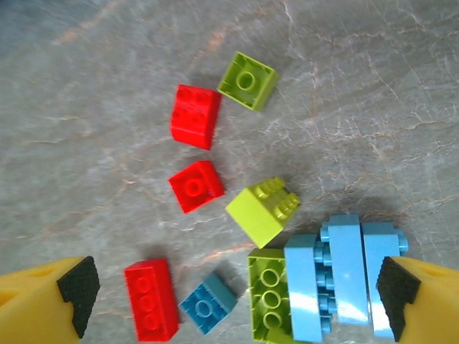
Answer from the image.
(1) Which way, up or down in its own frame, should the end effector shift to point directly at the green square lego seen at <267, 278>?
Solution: The gripper should go down.
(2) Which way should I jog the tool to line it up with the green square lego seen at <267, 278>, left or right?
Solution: Confirmed: right.
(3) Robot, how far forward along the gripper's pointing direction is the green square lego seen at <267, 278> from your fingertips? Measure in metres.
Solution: Roughly 0.089m ahead of the tips.
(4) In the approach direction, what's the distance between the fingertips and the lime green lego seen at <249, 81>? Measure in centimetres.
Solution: Something like 15.5cm.
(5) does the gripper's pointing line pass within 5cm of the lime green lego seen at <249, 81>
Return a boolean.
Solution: True
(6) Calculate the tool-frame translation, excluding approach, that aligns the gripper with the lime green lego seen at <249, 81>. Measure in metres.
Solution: It's 0.009m to the right and 0.026m up.
